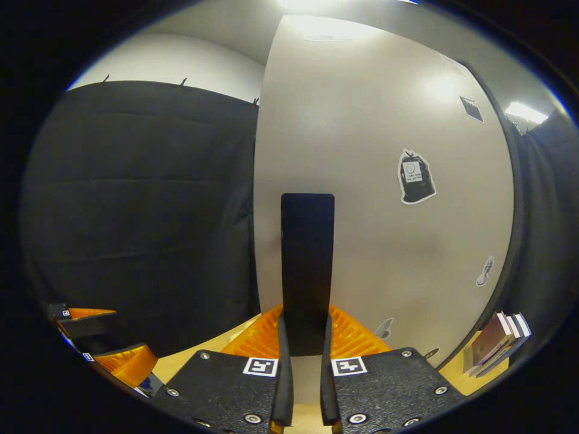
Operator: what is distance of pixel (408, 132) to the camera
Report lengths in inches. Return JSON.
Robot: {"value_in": 5.7}
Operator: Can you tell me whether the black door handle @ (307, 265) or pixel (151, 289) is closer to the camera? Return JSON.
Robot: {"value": "black door handle @ (307, 265)"}
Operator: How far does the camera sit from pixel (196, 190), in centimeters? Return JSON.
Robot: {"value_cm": 58.7}
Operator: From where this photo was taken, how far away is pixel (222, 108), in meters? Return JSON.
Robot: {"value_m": 0.629}
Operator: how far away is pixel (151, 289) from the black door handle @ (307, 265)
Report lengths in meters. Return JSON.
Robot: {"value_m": 0.578}
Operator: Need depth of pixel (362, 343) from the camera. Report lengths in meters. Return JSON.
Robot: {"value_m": 0.083}
